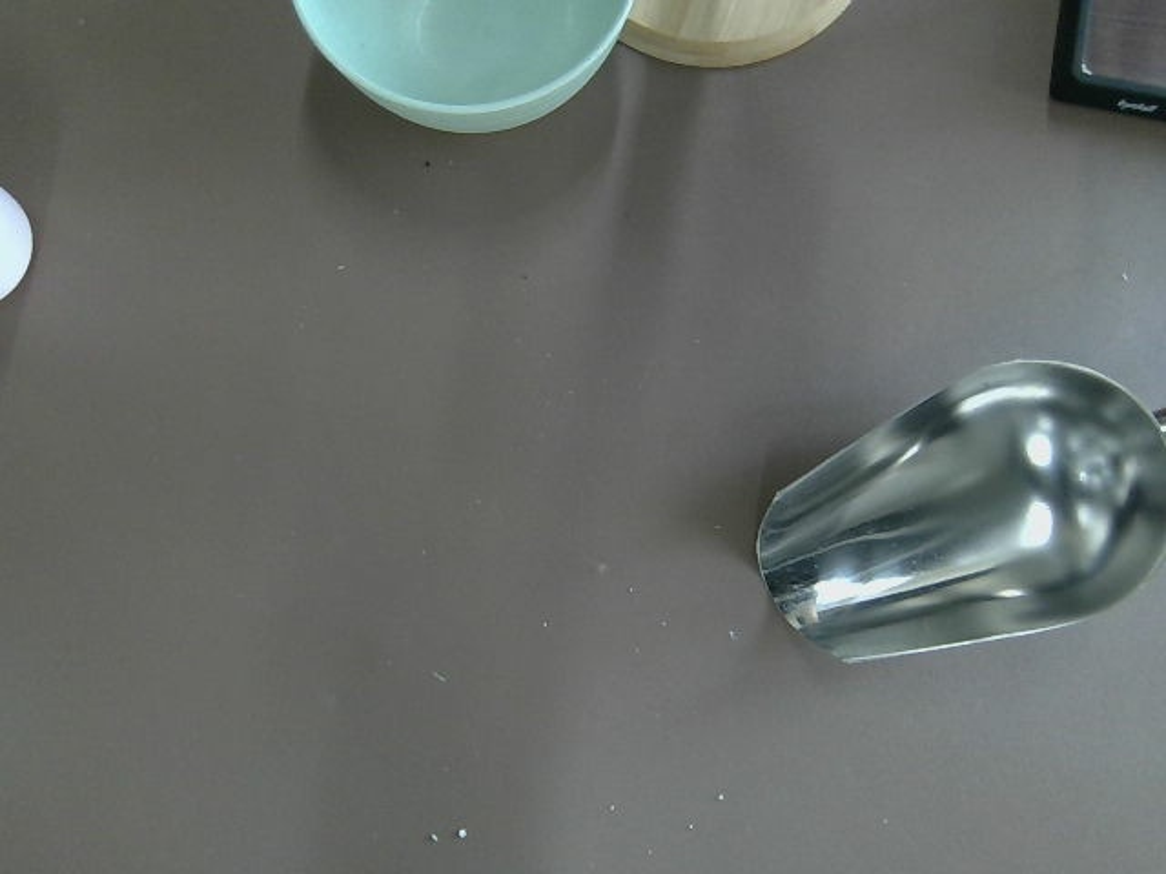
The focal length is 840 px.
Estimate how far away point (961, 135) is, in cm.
36.5
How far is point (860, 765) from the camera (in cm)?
33.4
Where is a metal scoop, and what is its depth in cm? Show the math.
Position in the image: (993, 514)
Opposite edges: (945, 390), (987, 637)
Apparent size = sqrt((987 - 945)^2 + (637 - 390)^2) = 251 px
True size ≈ 9.6 cm
Distance from the camera = focal length * true size / apparent size = 840 * 9.6 / 251 = 32.1 cm
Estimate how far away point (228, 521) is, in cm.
34.6
